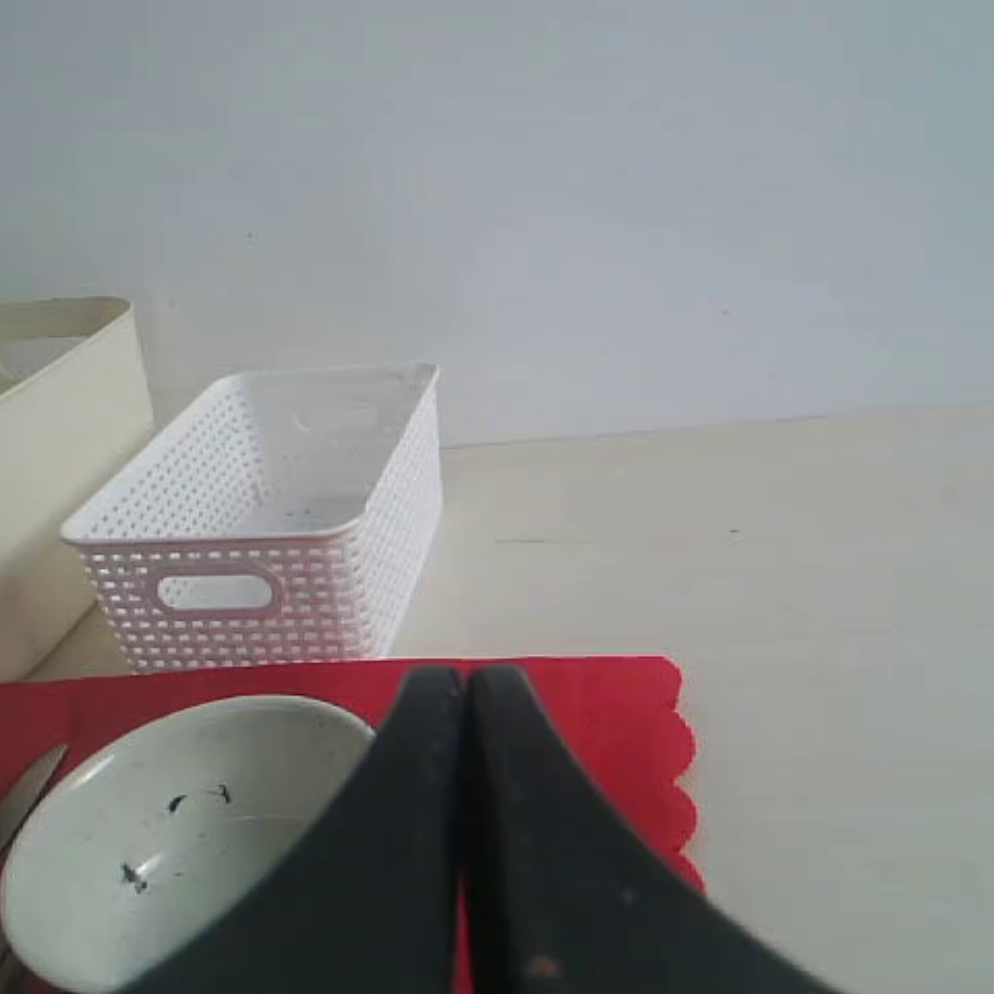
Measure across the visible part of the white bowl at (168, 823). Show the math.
Actual size ≈ 13.8 cm
Opposite edges: (16, 951), (317, 701)
Size in pixels = sqrt((317 - 16)^2 + (951 - 701)^2) = 391 px
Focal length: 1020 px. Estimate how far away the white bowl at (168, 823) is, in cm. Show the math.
Depth = focal length * actual size / size in pixels = 1020 * 13.8 / 391 = 36.0 cm
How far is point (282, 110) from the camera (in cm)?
63.5
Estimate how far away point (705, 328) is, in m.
0.673
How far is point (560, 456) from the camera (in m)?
0.683
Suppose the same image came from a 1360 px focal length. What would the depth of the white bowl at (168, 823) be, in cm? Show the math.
Depth = focal length * actual size / size in pixels = 1360 * 13.8 / 391 = 48.0 cm
